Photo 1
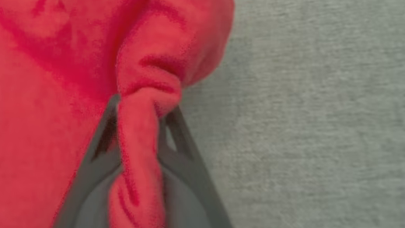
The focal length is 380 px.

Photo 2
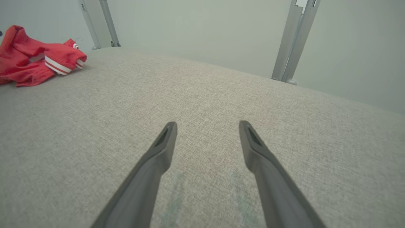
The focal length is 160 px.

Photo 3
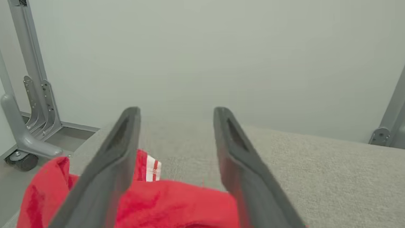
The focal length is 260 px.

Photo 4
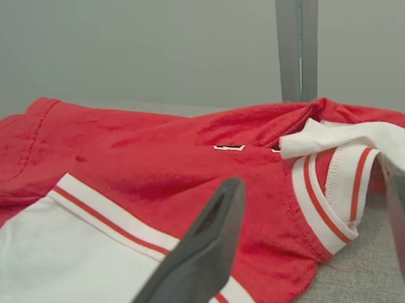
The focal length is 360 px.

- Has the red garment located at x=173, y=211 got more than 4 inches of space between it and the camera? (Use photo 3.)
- Yes
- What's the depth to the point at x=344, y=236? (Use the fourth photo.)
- 7.4 inches
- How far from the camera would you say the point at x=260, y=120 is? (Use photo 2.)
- 7.5 inches
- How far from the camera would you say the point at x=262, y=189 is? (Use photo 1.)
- 4.5 inches
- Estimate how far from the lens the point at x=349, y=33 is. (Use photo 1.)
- 5.5 inches
